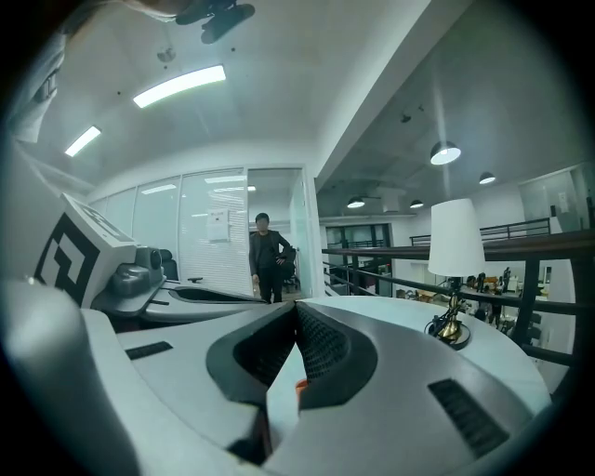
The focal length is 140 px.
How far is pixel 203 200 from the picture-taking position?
1812 millimetres

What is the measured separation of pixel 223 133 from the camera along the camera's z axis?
186.9 cm

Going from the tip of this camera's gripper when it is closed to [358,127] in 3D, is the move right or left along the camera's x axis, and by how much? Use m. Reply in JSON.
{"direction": "right", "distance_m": 0.561}

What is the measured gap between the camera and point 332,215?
4552mm

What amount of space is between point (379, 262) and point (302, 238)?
13.652 feet

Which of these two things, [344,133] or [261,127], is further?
[261,127]

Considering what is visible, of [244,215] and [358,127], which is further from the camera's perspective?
[244,215]

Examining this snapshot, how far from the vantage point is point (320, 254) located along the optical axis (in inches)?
77.87

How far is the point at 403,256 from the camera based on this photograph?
74.4 centimetres

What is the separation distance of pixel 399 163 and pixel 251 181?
3756 mm

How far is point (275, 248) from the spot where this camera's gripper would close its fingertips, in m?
1.793

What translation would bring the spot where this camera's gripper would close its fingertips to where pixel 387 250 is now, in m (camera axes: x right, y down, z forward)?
(0.632, 0.048, 0.787)

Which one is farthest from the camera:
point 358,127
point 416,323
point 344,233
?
point 344,233

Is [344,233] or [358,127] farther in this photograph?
[344,233]

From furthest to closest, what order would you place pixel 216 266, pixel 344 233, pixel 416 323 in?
pixel 344 233
pixel 216 266
pixel 416 323

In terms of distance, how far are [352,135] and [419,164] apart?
138.87 inches

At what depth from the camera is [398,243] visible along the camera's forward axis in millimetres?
4912

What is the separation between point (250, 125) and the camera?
6.274 feet

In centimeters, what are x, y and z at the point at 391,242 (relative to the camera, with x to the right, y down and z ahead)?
(363.9, 23.4, 490.0)

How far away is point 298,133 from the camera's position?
2067mm

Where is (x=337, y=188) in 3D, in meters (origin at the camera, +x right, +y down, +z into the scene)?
(1.334, -1.615, 4.516)

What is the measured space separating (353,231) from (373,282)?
6.511ft

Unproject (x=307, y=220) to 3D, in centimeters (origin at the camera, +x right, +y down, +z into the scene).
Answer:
(13.0, -22.3, 202.5)

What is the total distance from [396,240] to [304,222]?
4.698 meters

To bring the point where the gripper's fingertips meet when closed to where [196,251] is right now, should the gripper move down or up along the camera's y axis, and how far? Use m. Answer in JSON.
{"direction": "down", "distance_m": 0.164}

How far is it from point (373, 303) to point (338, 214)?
4246mm

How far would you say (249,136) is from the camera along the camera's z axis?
6.387ft
